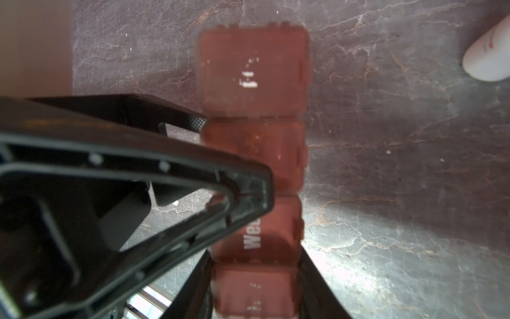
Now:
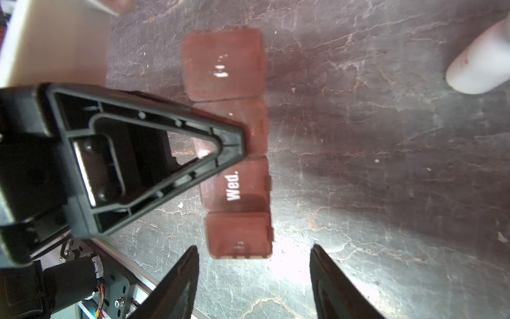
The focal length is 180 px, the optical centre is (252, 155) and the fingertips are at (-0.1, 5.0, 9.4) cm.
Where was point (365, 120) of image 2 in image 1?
[376, 109]
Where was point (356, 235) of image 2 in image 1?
[367, 229]
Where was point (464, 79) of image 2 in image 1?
[485, 64]
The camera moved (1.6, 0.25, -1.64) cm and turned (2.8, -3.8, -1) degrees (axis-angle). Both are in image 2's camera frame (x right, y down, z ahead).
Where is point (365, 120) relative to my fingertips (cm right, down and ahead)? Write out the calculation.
In image 1: (376, 109)
Lens distortion: small
Without the rotation = (376, 109) rotated by (-2.8, 3.8, 1) degrees = (394, 119)
Disparity in x = 394 - 365 = 29 px
Pixels from centre = 394 - 252 = 142 px
Depth = (focal length · move right - pixels from centre · move ahead) / disparity = (180 · 1.6 - 142 · (-1.64)) / 29 = (288 - (-232.88)) / 29 = 520.88 / 29 = 18.0 cm
Right of the camera ≈ 11.4 cm
Down from the camera ≈ -3.2 cm
From the fingertips = (right, down, depth) - fingertips = (11.4, -3.2, 18.0) - (-0.1, 5.0, 9.4) = (11.5, -8.2, 8.6) cm
Would the fingertips close on that exact spot? no
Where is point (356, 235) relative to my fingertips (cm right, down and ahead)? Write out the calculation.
In image 1: (367, 229)
Lens distortion: small
Without the rotation = (367, 229) rotated by (-2.8, 3.8, 1) degrees = (386, 246)
Disparity in x = 386 - 356 = 30 px
Pixels from centre = 386 - 252 = 134 px
Depth = (focal length · move right - pixels from centre · move ahead) / disparity = (180 · 1.6 - 134 · (-1.64)) / 30 = (288 - (-219.76)) / 30 = 507.76 / 30 = 16.9 cm
Right of the camera ≈ 9.9 cm
Down from the camera ≈ 7.1 cm
From the fingertips = (right, down, depth) - fingertips = (9.9, 7.1, 16.9) - (-0.1, 5.0, 9.4) = (10.0, 2.1, 7.5) cm
Would the fingertips close on that exact spot? no
